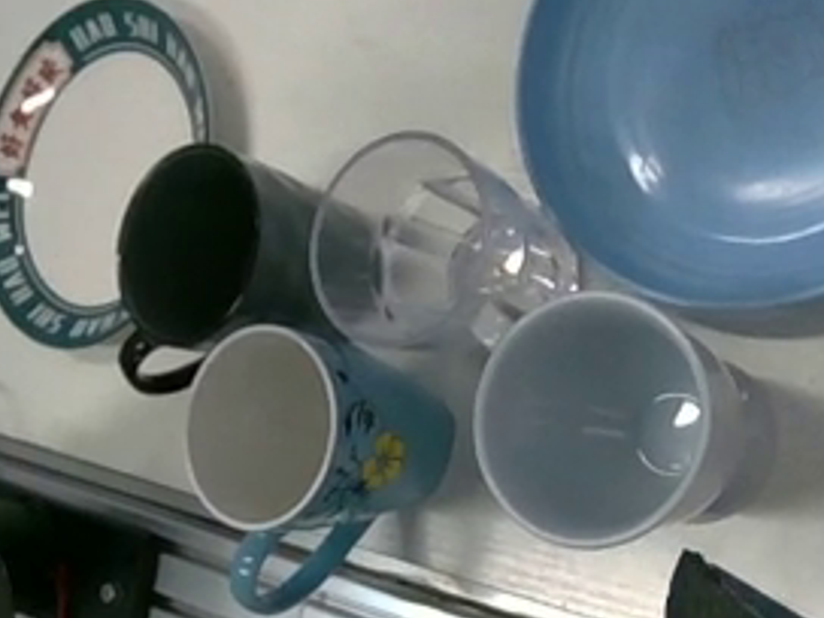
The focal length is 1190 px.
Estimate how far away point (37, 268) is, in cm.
71.4
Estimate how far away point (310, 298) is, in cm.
51.8
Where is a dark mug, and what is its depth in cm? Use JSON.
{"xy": [213, 243], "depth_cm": 56.2}
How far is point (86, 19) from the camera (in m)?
0.687
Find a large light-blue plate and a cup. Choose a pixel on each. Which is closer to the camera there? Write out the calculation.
Large light-blue plate: at (792, 22), depth ≈ 45.3 cm
Cup: at (268, 465), depth ≈ 50.0 cm
Depths: 45.3 < 50.0
Closer to the camera: large light-blue plate
